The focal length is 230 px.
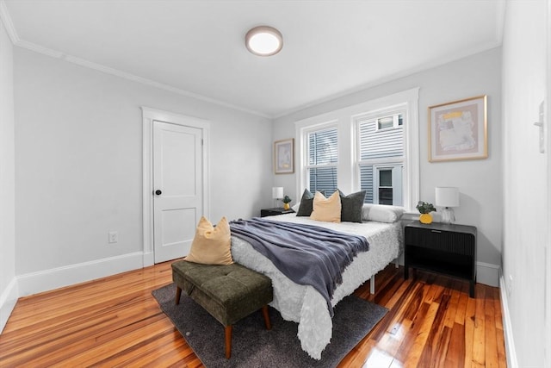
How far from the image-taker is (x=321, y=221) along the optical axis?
296 cm

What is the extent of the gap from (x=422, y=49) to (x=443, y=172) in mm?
1376

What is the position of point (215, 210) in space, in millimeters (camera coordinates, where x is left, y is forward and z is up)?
(1007, 3863, -449)

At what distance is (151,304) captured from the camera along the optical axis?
2.13 meters

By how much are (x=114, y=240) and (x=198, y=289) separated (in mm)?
1838

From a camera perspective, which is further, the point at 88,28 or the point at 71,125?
the point at 71,125

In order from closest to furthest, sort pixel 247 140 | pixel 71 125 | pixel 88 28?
pixel 88 28 → pixel 71 125 → pixel 247 140

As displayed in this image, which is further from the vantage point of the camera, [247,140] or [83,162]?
[247,140]

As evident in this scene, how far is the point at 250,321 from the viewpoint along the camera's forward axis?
1.81 metres

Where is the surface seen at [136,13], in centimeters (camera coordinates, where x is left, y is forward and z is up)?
(115, 190, 141)

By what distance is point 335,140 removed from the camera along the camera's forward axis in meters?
3.81

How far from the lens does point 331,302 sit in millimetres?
1523

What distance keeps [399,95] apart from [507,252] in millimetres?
2080

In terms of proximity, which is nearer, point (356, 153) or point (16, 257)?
point (16, 257)

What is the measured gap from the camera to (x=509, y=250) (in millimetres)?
1703

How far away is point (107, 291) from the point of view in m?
2.39

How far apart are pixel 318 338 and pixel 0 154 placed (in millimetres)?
2792

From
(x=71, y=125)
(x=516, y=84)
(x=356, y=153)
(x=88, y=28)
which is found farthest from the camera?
(x=356, y=153)

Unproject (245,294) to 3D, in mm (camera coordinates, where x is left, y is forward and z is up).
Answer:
(198, 1528, -733)

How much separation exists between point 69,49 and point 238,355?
10.8ft

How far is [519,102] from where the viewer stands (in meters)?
1.26

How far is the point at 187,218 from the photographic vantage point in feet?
11.5

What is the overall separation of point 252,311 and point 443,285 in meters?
2.08
